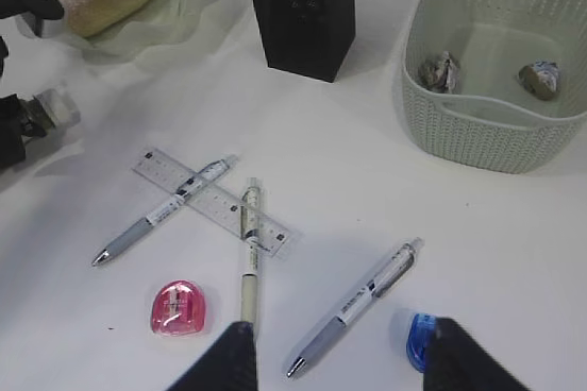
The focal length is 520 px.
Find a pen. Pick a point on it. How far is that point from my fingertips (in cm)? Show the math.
Where the fingertips would meet: at (336, 334), depth ≈ 12.1 cm
Pen: at (402, 260), depth ≈ 41.5 cm
Forward = object depth - fingertip depth = 41.5 - 12.1 = 29.4 cm
Right of the fingertips ≈ 4.9 cm
Down from the fingertips ≈ 0.3 cm
Distance = sqrt(forward^2 + right^2 + down^2) = sqrt(29.4^2 + 4.9^2 + 0.3^2) = 29.8 cm
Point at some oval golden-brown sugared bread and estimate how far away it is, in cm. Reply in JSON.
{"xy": [93, 11], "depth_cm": 53.5}
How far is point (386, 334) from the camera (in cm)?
39.6
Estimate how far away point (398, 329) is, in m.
0.397
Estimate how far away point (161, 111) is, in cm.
51.2
